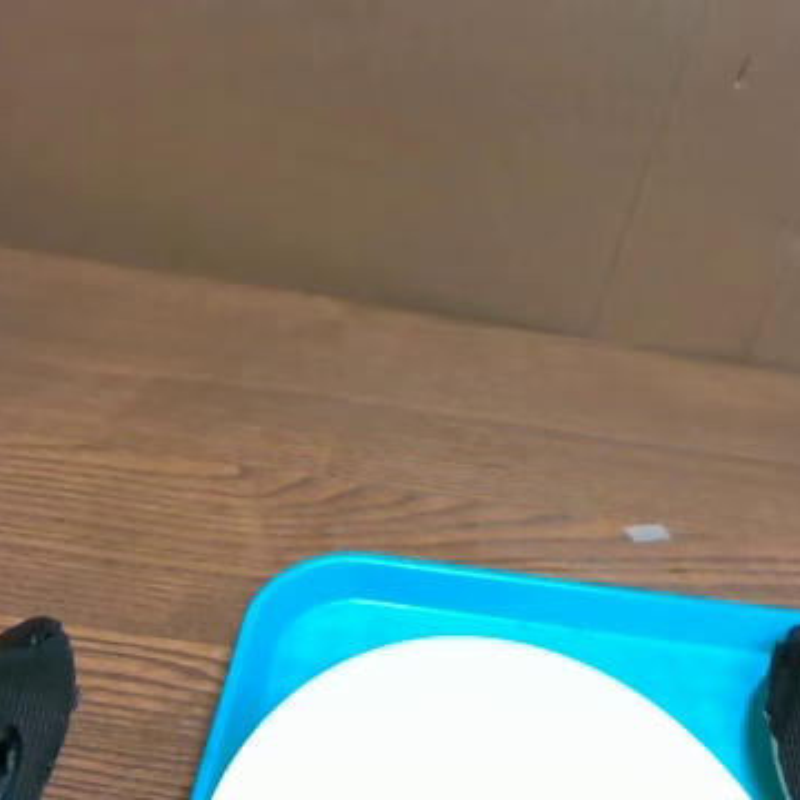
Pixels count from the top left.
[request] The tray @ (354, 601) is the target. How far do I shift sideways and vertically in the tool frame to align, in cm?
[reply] left: 3.1 cm, down: 14.8 cm
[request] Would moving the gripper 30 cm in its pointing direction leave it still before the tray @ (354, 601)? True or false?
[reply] false
